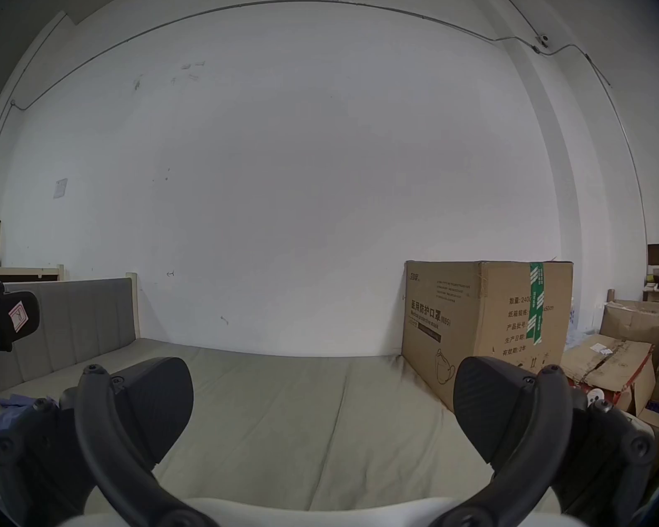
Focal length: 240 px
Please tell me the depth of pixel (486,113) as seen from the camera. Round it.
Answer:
121 centimeters
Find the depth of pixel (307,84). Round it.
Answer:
115 centimeters
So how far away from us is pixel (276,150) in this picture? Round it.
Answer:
115 centimeters
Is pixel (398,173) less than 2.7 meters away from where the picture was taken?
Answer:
yep
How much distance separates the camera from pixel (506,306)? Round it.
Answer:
58 centimeters
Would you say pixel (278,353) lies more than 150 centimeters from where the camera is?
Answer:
nope
